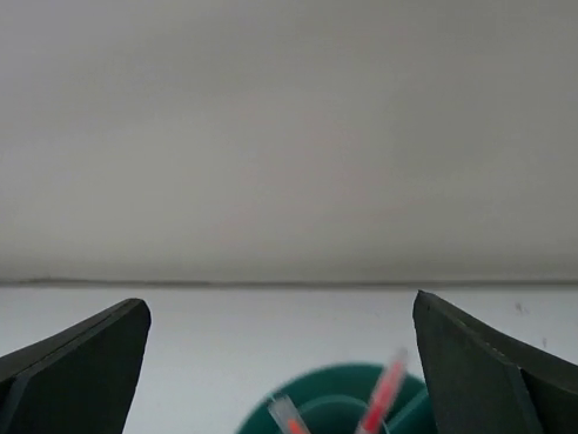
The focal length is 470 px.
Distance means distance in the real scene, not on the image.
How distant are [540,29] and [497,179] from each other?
4.89 inches

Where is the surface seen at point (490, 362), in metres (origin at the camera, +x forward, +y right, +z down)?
(0.089, 0.040, 0.029)

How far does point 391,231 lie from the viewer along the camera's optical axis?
47.5 cm

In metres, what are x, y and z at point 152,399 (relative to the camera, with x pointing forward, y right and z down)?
(0.457, -0.138, 0.183)

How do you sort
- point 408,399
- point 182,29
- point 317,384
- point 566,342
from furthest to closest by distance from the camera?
point 182,29
point 566,342
point 317,384
point 408,399

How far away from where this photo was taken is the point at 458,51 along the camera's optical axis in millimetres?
357

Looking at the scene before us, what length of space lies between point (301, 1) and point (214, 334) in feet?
1.123

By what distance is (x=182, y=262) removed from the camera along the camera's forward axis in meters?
0.614

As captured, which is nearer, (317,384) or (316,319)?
(317,384)

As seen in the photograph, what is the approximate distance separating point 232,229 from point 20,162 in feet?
0.971

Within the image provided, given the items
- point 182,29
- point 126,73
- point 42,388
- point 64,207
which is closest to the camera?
point 42,388

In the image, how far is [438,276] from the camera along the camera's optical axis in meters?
0.487

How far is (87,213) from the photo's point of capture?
62.1 centimetres

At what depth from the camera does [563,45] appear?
331 millimetres

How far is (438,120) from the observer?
39.3 cm

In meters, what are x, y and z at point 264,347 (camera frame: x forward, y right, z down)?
(0.472, -0.025, 0.134)

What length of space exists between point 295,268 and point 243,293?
7.0cm

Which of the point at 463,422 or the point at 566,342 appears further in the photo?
the point at 566,342

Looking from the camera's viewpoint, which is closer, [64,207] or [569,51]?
[569,51]

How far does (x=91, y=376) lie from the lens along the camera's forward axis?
10.7 centimetres

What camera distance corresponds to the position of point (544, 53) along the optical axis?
338 millimetres

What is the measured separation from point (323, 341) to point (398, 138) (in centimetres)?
20.7

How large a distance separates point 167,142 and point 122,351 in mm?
405
